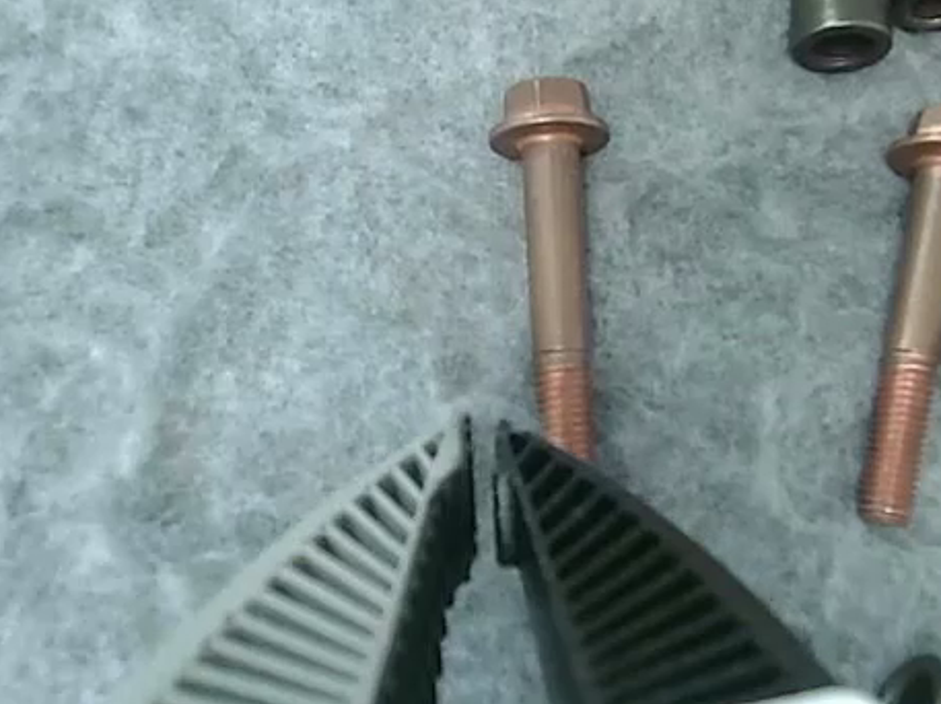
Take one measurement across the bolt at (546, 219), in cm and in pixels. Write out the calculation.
Real span ≈ 5.4 cm
Edge pixels: (539, 402), (552, 79)
Span in pixels = √((552 - 539)² + (402 - 79)²) = 323 px
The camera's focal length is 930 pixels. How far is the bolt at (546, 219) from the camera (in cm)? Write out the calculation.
Distance from the camera = focal length × real span / span in pixels = 930 × 5.4 / 323 = 15.5 cm
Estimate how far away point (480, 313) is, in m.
0.16
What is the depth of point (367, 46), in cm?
16.4
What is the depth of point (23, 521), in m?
0.14
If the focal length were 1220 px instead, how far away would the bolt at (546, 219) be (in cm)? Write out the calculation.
Distance from the camera = focal length × real span / span in pixels = 1220 × 5.4 / 323 = 20.4 cm
